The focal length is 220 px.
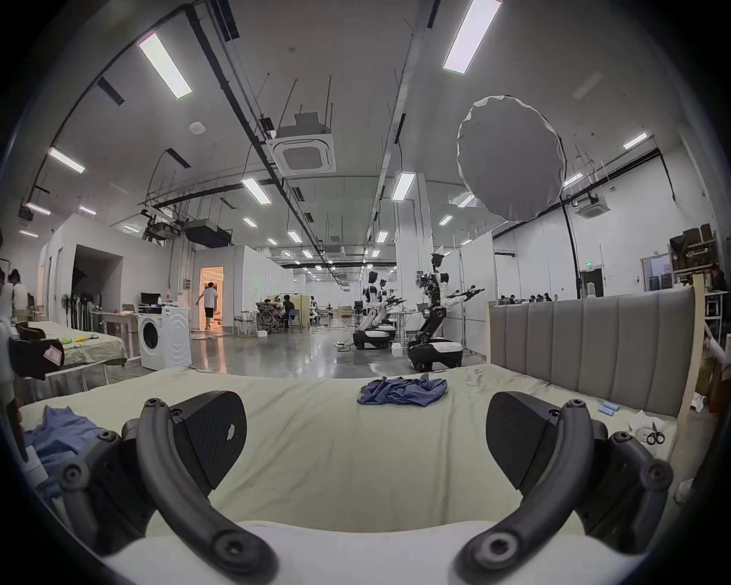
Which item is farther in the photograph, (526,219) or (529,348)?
(526,219)

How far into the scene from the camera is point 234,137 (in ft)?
13.435

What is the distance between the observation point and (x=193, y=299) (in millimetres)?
6420

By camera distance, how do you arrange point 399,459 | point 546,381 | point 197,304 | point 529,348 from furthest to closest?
point 197,304 → point 529,348 → point 546,381 → point 399,459

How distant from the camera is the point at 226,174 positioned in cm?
544.0

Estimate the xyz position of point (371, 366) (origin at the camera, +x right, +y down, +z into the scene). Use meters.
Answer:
(0.083, 1.067, 3.039)

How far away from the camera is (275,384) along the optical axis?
945mm

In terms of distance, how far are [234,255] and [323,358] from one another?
567.9 centimetres

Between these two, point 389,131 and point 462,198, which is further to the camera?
point 462,198

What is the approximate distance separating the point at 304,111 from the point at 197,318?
7.500m

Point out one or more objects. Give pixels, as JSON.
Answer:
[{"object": "grey padded headboard", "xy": [592, 344]}]

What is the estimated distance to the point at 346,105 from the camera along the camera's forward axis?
3.788 m

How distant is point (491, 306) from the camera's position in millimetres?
1154

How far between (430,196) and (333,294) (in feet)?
17.654

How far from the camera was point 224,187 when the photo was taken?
164.33 inches

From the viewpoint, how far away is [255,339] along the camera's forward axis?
5464mm

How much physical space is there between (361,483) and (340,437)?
20.0 centimetres

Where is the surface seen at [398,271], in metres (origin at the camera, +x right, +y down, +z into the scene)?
(1.046, -0.681, 6.691)
